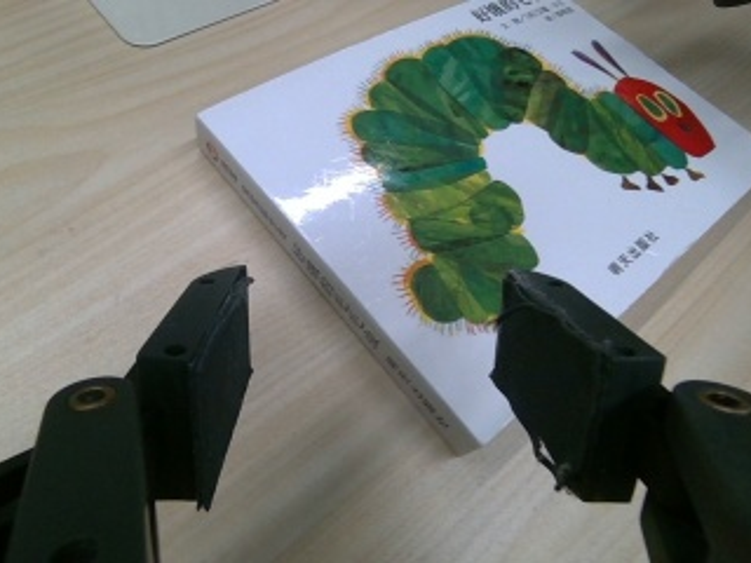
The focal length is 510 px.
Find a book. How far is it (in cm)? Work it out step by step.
Pixel: (484, 146)
Edges: (368, 40), (623, 312)
Size in the image = √((623 - 368)² + (312 - 40)²) = 373 px
Real size ≈ 12.8 cm
Distance from the camera = focal length · real size / size in the image = 510 · 12.8 / 373 = 17.5 cm
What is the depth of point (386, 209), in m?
0.15
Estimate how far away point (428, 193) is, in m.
0.16
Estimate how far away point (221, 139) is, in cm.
15.8
